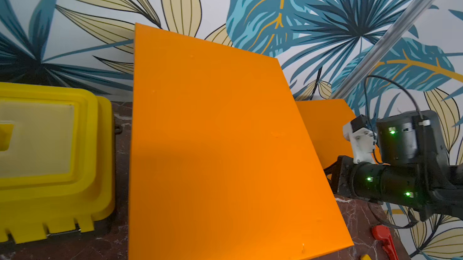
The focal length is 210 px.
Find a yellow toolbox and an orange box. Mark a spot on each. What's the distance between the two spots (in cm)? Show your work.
Yellow toolbox: at (32, 137), depth ≈ 23.7 cm
Orange box: at (235, 213), depth ≈ 22.7 cm
Difference across the image ≈ 24.2 cm
Depth difference = 23.7 − 22.7 = 1.0 cm
Distance = √(difference across the image² + depth difference²) = √(24.2² + 1.0²) = 24.2 cm
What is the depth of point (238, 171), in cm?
25.5
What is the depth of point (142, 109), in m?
0.245
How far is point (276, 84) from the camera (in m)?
0.375
